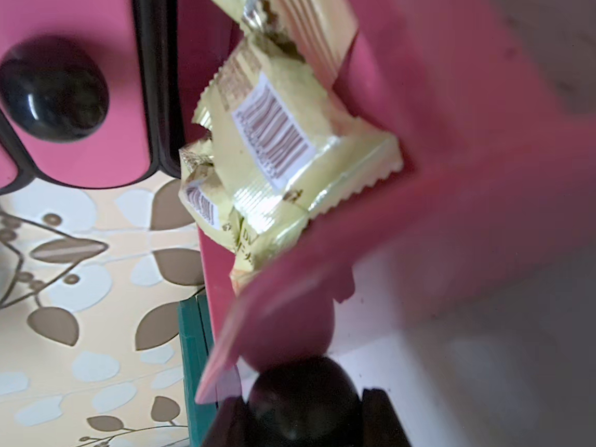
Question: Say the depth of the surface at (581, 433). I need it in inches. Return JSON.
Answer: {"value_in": 2.7}

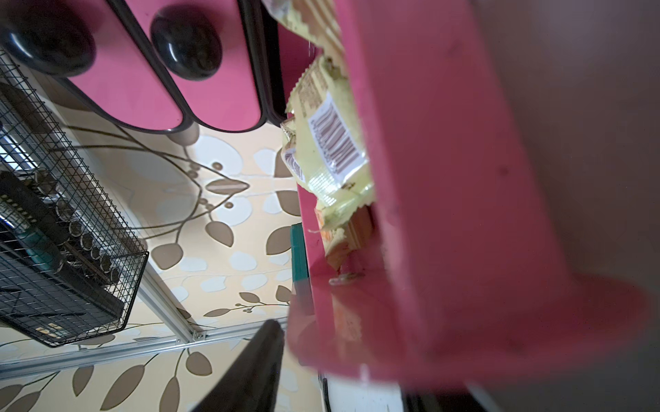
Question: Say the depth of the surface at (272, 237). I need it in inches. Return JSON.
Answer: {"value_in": 21.5}

